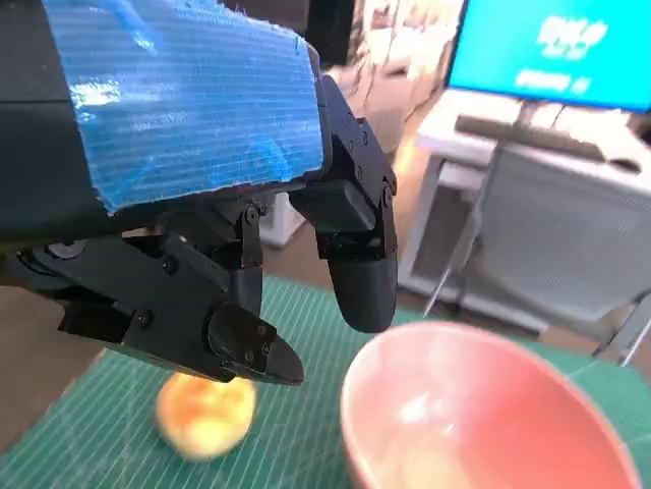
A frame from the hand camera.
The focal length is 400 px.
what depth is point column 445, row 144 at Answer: 1064 millimetres
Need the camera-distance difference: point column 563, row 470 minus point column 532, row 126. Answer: -845 millimetres
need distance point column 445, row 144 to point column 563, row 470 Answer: 897 millimetres
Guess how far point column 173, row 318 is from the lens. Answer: 99 millimetres
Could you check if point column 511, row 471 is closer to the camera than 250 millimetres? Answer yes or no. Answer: No
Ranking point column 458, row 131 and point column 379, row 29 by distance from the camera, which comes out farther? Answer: Point column 379, row 29
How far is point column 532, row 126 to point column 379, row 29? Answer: 1561 millimetres
